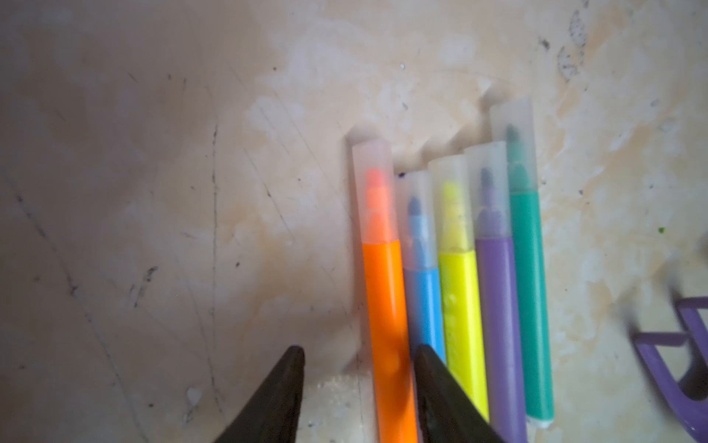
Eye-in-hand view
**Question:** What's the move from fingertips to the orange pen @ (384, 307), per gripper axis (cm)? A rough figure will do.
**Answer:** Move the gripper 1 centimetre to the right, 2 centimetres up and 1 centimetre forward.

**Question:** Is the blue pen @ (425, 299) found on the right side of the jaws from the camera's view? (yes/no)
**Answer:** Yes

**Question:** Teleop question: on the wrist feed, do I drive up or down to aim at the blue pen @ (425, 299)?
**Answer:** Up, in the camera frame.

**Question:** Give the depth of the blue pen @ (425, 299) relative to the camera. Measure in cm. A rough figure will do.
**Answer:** Depth: 10 centimetres.

